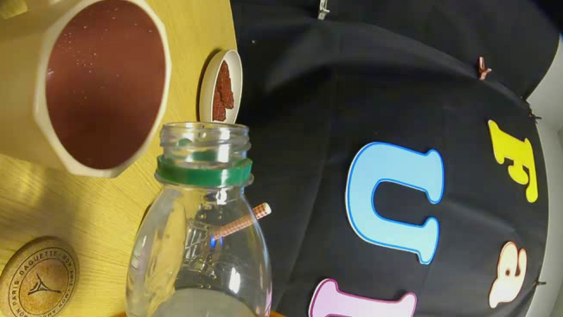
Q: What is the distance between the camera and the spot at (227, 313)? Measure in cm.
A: 8.4 cm
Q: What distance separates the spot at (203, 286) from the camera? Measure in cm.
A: 8.3 cm
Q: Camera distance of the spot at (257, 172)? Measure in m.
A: 0.686 m
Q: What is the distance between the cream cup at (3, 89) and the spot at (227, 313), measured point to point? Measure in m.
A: 0.115 m
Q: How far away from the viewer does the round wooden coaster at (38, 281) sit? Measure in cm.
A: 14.4 cm
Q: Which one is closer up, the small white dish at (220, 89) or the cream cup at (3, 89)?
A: The cream cup
